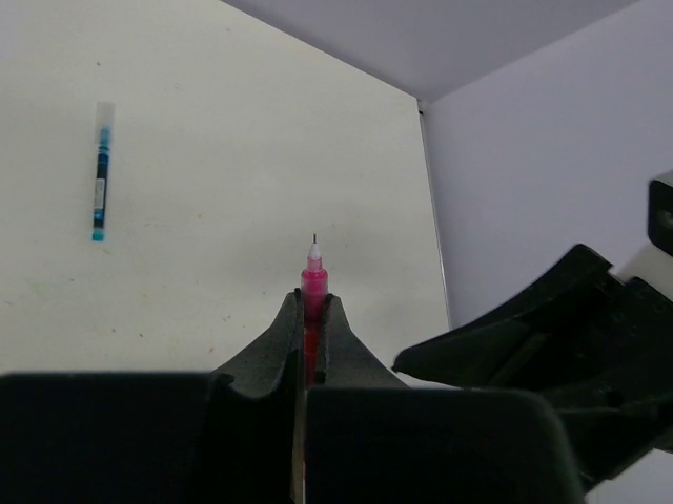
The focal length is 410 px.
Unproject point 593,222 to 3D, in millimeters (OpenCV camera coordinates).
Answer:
(437, -55, 689)

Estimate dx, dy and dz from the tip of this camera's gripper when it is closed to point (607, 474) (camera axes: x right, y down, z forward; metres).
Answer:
(0.126, 0.079, 0.030)

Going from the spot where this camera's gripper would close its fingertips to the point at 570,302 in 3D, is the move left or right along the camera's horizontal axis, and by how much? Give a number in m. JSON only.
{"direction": "right", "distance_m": 0.131}

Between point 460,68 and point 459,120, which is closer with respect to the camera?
point 460,68

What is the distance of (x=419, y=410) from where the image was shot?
0.03m

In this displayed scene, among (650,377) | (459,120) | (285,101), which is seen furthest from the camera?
(459,120)

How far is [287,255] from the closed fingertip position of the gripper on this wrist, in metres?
0.41

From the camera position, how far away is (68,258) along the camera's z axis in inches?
14.55

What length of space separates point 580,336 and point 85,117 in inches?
17.84

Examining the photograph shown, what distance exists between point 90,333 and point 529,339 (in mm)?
363

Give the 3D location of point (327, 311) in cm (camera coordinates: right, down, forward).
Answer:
(-0.2, 1.7, 12.5)

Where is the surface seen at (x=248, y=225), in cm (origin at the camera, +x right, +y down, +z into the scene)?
(-10.8, -3.7, 51.4)

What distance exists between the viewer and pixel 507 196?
79.2 cm

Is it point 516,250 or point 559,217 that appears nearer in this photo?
point 559,217

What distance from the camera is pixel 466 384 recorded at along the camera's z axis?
0.23 m

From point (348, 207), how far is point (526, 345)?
0.45 metres

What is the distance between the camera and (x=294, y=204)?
574 millimetres

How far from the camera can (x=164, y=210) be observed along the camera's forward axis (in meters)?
0.44

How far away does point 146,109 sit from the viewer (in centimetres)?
44.4

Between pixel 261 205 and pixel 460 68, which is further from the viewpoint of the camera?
pixel 460 68

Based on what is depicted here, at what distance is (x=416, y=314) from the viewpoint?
739 millimetres

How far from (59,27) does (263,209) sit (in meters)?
0.28

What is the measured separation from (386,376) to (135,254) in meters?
0.39

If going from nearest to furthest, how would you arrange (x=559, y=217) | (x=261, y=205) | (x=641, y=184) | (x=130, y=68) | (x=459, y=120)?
(x=130, y=68) → (x=261, y=205) → (x=641, y=184) → (x=559, y=217) → (x=459, y=120)

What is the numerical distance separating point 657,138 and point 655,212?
22.52 inches

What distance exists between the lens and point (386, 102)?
2.560ft

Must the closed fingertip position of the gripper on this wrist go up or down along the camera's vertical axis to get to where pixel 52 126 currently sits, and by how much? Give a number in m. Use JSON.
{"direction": "up", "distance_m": 0.137}
